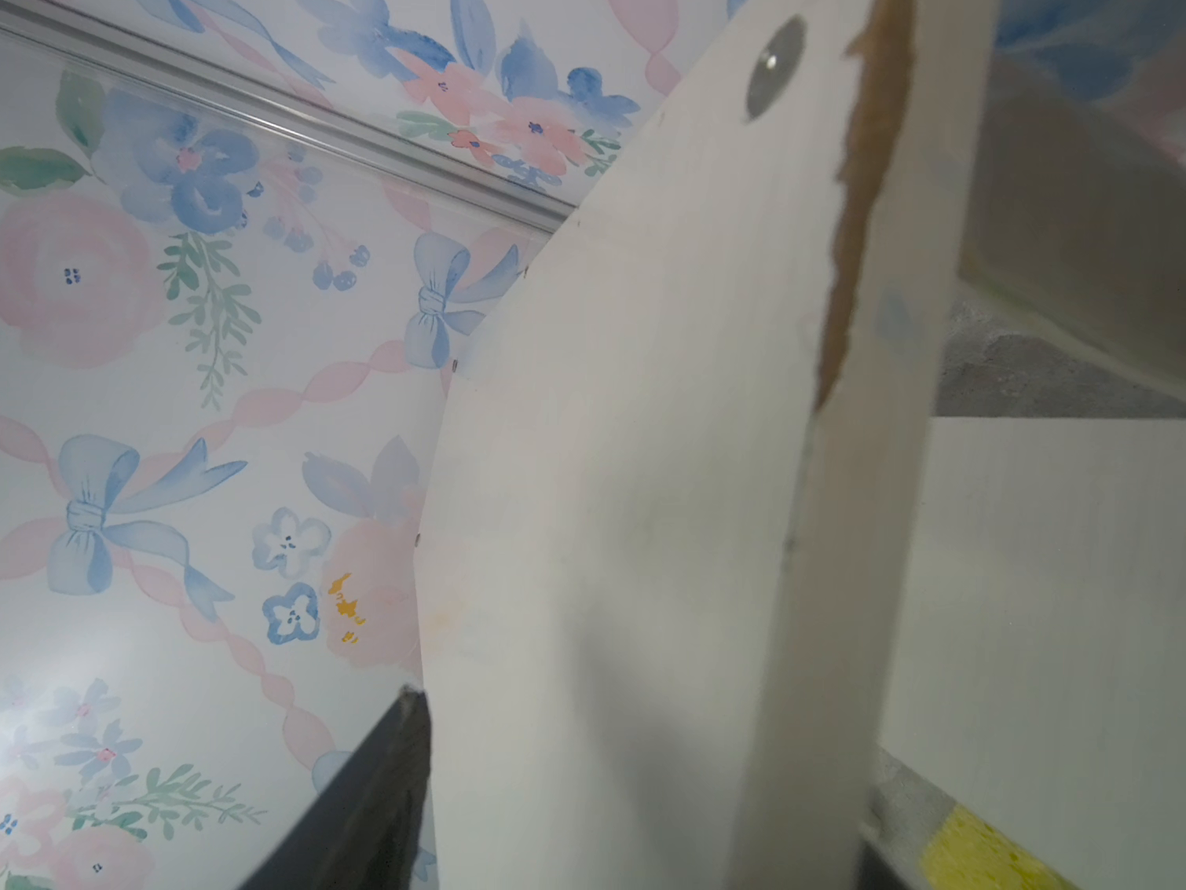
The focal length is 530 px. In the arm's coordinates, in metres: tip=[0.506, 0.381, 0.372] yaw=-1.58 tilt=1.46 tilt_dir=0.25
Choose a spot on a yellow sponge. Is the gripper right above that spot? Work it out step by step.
Yellow sponge: at (970, 858)
Where the gripper would land: (565, 721)
Offset right in the picture ≈ -0.172 m (measured parallel to the ground, though from here the point appears right of the landing spot)
Offset up in the picture ≈ 0.027 m (measured parallel to the ground, though from here the point appears below the landing spot)
Picture right, in the arm's axes = (cos(yaw), sin(yaw)) = (cos(-1.58), sin(-1.58)) = (-0.009, -1.000)
Picture up, in the arm's axes = (-sin(yaw), cos(yaw)) = (1.000, -0.009)
Move = offset right × picture right + offset up × picture up = -0.172 × (-0.009, -1.000) + 0.027 × (1.000, -0.009) = (0.029, 0.172) m
Goal = tip + move = (0.506, 0.381) + (0.029, 0.172) = (0.535, 0.553) m
Length of the move = √(0.029² + 0.172²) = 0.174 m
Lined up (within 0.02 m)? 0.174 ≥ 0.02, so no
